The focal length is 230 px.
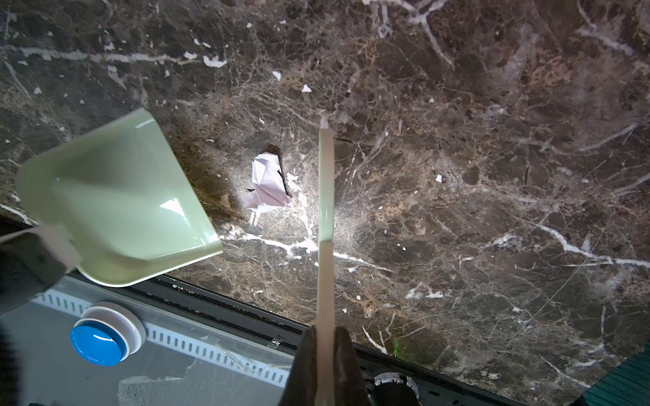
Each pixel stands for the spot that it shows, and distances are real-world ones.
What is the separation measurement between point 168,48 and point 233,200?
0.460 ft

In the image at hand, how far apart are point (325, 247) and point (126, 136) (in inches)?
8.42

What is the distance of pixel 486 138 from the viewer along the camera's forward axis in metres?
0.21

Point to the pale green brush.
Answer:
(325, 210)

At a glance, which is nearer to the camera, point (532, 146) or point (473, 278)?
point (532, 146)

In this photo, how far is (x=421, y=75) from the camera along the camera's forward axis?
0.19 m

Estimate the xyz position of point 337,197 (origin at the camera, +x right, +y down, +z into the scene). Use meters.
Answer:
(0.016, -0.013, 0.241)

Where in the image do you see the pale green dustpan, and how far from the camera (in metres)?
(119, 210), 0.219 metres

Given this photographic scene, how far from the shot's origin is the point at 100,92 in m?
0.22

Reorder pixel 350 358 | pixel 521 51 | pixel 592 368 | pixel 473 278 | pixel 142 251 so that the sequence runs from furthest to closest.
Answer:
pixel 592 368, pixel 473 278, pixel 142 251, pixel 521 51, pixel 350 358

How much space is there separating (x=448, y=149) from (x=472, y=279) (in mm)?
146

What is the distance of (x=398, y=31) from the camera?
18.5cm

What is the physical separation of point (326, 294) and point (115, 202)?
0.24 m

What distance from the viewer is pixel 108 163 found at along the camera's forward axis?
0.667 ft

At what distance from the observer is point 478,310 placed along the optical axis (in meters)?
0.27

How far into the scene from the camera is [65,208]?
0.665 ft

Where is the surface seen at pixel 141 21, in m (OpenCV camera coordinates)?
(-0.158, -0.155, 0.199)

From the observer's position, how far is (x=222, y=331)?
1.070ft

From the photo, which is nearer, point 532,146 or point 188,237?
point 532,146
